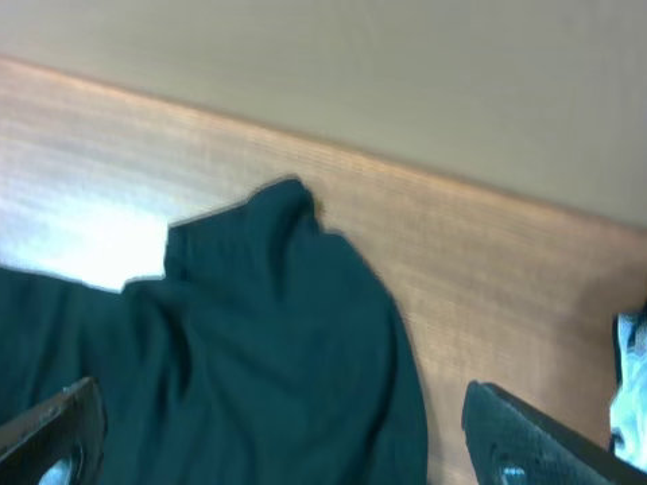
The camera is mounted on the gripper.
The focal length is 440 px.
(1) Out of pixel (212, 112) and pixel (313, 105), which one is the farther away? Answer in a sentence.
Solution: Of the pair pixel (212, 112) and pixel (313, 105), the one farther out is pixel (212, 112).
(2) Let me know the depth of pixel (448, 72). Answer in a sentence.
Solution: From the look of it, pixel (448, 72) is 30.8 centimeters from the camera.
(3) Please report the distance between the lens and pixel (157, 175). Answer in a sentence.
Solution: Seen from the camera, pixel (157, 175) lies at a depth of 43.8 centimeters.
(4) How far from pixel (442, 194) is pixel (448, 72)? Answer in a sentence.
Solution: From pixel (448, 72) to pixel (442, 194) it is 13.0 centimeters.
